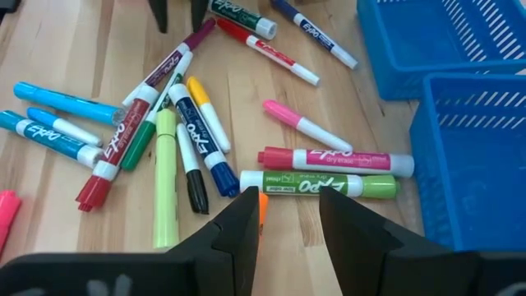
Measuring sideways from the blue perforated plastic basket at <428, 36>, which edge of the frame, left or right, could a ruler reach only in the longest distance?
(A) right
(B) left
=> B
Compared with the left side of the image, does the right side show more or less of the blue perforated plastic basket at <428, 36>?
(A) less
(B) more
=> B
